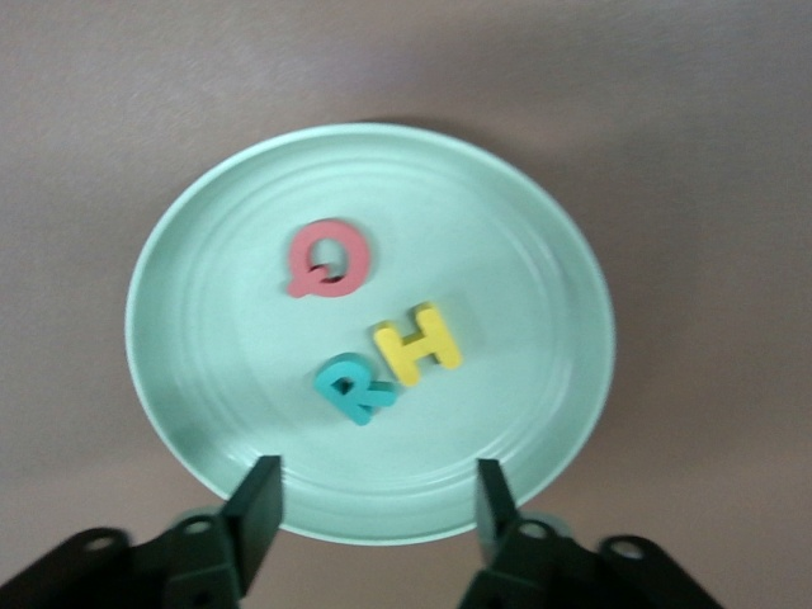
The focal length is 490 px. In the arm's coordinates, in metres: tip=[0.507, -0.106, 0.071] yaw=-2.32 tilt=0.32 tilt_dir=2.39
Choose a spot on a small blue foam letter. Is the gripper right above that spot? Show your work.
Small blue foam letter: at (345, 381)
Going straight down, the gripper lands at: (386, 390)
Gap right in the image ≈ -0.019 m
Gap up in the image ≈ 0.001 m
Image right, in the arm's axes = (cos(yaw), sin(yaw)) = (cos(-2.32), sin(-2.32)) = (-0.681, -0.732)
Image up, in the arm's axes = (-sin(yaw), cos(yaw)) = (0.732, -0.681)
Move = gap right × image right + gap up × image up = -0.019 × (-0.681, -0.732) + 0.001 × (0.732, -0.681) = (0.014, 0.013) m
Target = tip + move = (0.507, -0.106) + (0.014, 0.013) = (0.521, -0.093) m
Length of the move = √(0.014² + 0.013²) = 0.019 m
Lined up (within 0.02 m)? 0.019 < 0.02, so yes
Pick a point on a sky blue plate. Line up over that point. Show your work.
Sky blue plate: at (226, 352)
Going straight down, the gripper lands at: (386, 390)
Gap right in the image ≈ -0.073 m
Gap up in the image ≈ 0.017 m
Image right, in the arm's axes = (cos(yaw), sin(yaw)) = (cos(-2.32), sin(-2.32)) = (-0.681, -0.732)
Image up, in the arm's axes = (-sin(yaw), cos(yaw)) = (0.732, -0.681)
Move = gap right × image right + gap up × image up = -0.073 × (-0.681, -0.732) + 0.017 × (0.732, -0.681) = (0.062, 0.042) m
Target = tip + move = (0.507, -0.106) + (0.062, 0.042) = (0.569, -0.064) m
Length of the move = √(0.062² + 0.042²) = 0.075 m
Lined up before moving (within 0.02 m)? 0.075 ≥ 0.02, so no
